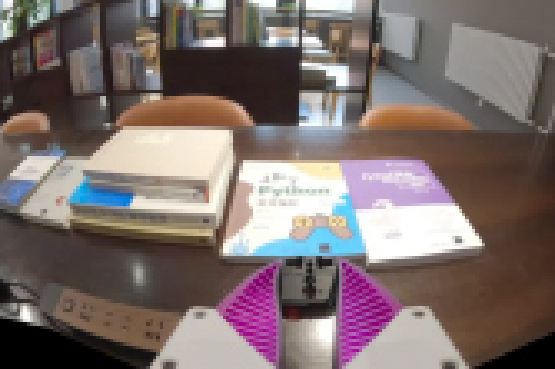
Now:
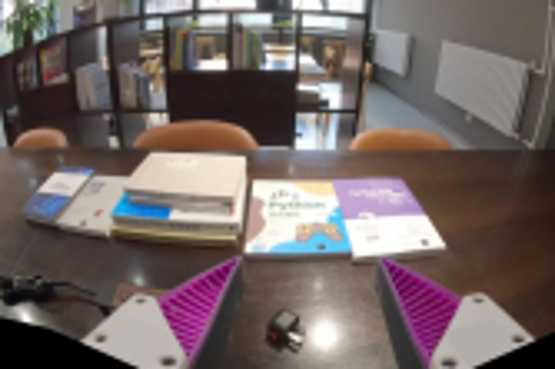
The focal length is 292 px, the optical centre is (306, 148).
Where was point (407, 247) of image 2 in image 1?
[436, 247]
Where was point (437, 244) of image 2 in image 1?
[472, 242]
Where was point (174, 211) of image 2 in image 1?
[137, 197]
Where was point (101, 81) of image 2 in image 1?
[94, 64]
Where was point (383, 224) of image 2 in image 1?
[405, 216]
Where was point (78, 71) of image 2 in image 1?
[71, 54]
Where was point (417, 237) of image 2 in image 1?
[447, 234]
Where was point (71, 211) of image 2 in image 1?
[35, 198]
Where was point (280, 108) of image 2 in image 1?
[283, 87]
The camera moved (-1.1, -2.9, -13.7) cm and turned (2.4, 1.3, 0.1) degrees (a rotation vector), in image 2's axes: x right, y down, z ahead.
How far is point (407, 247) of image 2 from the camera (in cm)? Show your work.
In image 1: (436, 247)
Lens distortion: too large to triangulate
Depth by eye ≈ 51.5 cm
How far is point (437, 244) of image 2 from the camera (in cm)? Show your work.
In image 1: (472, 242)
Lens distortion: too large to triangulate
Depth by eye ≈ 51.8 cm
